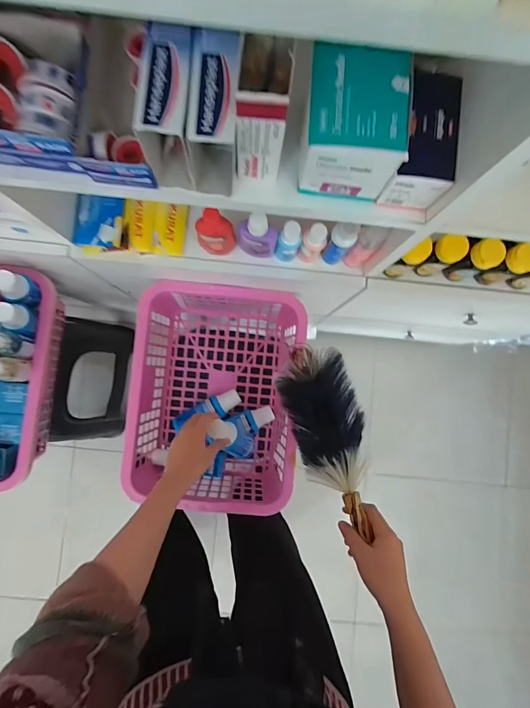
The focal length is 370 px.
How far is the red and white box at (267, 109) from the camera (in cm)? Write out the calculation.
Endpoints: (269, 36), (252, 186)
Real size ≈ 13.4 cm
Size in the image = √((269 − 252)² + (186 − 36)²) = 151 px
Distance from the camera = focal length × real size / size in the image = 370 × 13.4 / 151 = 32.8 cm
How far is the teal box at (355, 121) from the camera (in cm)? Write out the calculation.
Endpoints: (366, 46), (347, 197)
Real size ≈ 14.2 cm
Size in the image = √((366 − 347)² + (197 − 46)²) = 152 px
Distance from the camera = focal length × real size / size in the image = 370 × 14.2 / 152 = 34.6 cm
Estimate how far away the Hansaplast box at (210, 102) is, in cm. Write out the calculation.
Endpoints: (217, 30), (205, 192)
Real size ≈ 15.2 cm
Size in the image = √((217 − 205)² + (192 − 30)²) = 162 px
Distance from the camera = focal length × real size / size in the image = 370 × 15.2 / 162 = 34.7 cm
